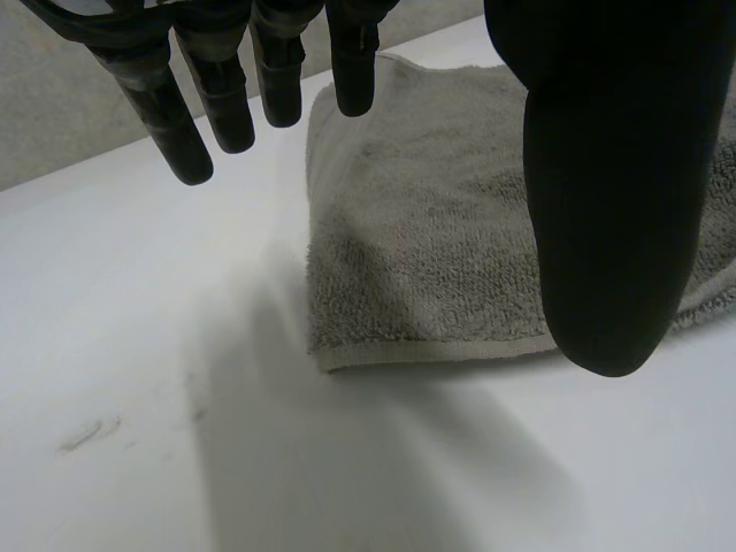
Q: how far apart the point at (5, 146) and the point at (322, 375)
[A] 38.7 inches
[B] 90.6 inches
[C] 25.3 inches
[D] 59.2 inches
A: C
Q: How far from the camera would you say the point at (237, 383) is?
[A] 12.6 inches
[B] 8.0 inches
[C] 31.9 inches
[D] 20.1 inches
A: B
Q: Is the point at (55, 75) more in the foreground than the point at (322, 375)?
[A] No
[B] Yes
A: A
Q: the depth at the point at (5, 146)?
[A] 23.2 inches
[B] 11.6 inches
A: A
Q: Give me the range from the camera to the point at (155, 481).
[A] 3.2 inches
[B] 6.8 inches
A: B
